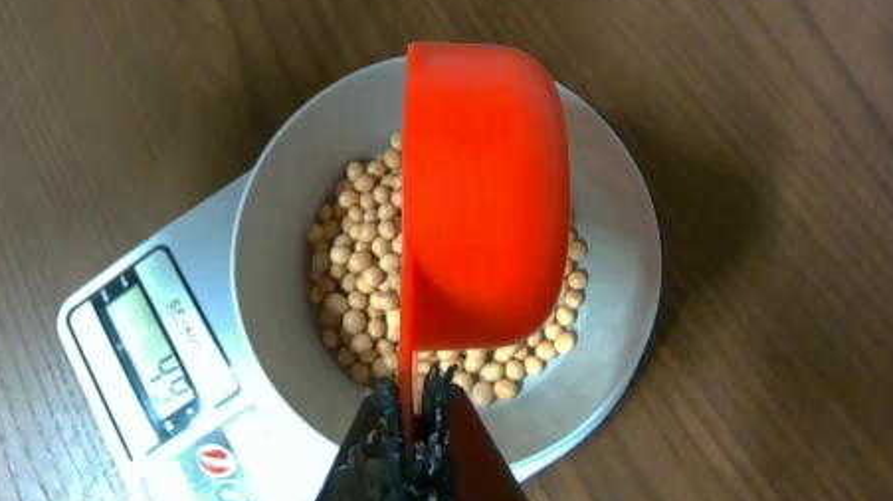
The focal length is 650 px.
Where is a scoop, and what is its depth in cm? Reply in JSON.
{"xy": [484, 119], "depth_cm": 9.6}
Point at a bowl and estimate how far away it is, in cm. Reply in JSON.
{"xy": [337, 129], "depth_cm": 20.6}
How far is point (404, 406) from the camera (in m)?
0.088
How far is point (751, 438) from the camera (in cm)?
23.5
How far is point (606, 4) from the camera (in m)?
0.278
